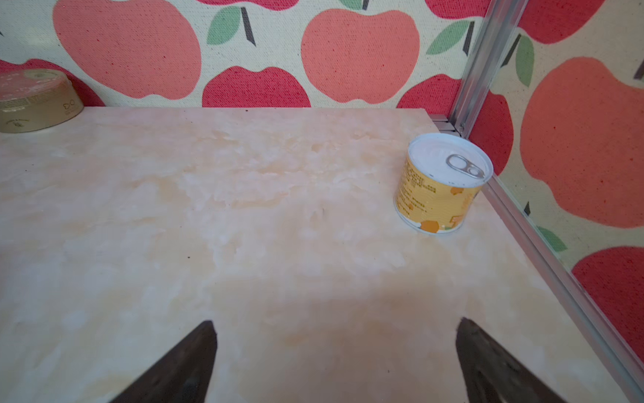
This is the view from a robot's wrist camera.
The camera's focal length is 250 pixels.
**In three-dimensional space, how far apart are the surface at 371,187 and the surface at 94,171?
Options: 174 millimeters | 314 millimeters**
314 millimeters

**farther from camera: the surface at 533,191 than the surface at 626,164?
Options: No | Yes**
Yes

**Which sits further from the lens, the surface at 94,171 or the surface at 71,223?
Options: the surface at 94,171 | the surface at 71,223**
the surface at 94,171

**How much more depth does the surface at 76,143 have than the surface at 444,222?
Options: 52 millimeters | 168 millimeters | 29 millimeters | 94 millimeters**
94 millimeters

